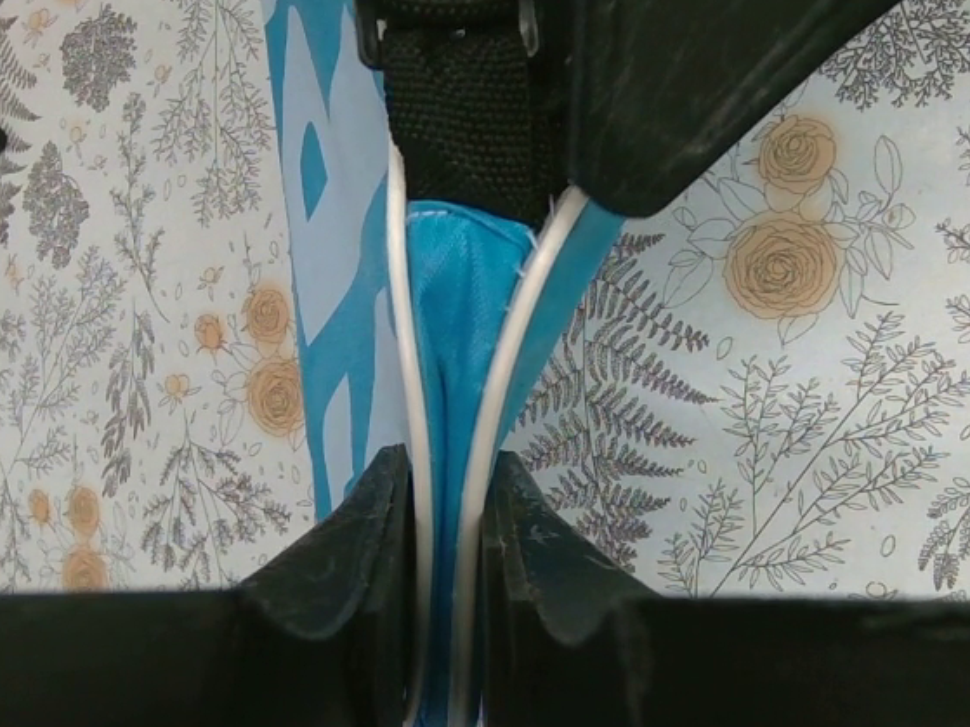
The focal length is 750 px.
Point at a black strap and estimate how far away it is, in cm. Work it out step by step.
Position in the image: (471, 108)
Endpoints: (387, 108), (530, 61)
Size in pixels = sqrt((530 - 387)^2 + (108 - 61)^2) = 151 px
Actual size: about 2.1 cm
Depth = focal length * actual size / size in pixels = 750 * 2.1 / 151 = 10.4 cm
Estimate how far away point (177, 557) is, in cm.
40.4
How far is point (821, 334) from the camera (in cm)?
27.0
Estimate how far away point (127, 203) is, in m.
0.416
